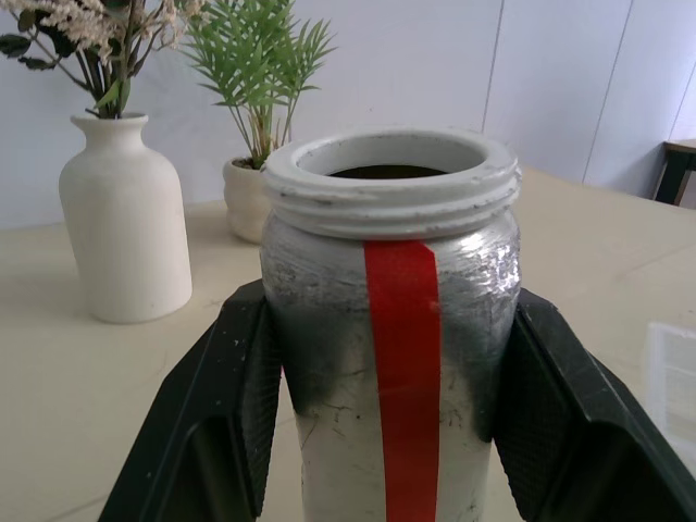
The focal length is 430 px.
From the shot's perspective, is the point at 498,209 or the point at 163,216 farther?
the point at 163,216

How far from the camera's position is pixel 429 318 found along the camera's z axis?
0.062 metres

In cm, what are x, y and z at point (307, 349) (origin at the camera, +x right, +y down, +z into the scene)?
(-0.7, 1.4, 7.1)

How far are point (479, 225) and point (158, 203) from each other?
0.911 ft

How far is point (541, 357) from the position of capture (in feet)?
0.219

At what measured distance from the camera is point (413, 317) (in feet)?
0.203

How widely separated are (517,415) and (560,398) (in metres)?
0.014

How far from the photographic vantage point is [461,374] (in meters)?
0.067

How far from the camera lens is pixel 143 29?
0.258 meters

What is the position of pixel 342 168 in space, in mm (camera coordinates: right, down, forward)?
(-1, -19, 85)

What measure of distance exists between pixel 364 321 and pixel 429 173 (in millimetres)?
36

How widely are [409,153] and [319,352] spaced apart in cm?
4.2

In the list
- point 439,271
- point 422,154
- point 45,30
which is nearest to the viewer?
point 439,271

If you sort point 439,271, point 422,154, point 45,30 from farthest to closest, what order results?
point 45,30 > point 422,154 > point 439,271

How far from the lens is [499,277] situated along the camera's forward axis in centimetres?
6.6

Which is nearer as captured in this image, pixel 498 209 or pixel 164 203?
pixel 498 209

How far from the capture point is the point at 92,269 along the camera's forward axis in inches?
11.74

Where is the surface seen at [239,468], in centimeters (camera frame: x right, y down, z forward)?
(-1.6, 3.0, 6.3)

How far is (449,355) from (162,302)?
0.294 m

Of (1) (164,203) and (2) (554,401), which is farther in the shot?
(1) (164,203)

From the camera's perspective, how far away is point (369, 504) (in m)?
0.079

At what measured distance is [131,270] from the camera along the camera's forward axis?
0.992ft

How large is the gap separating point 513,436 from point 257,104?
41.0 cm
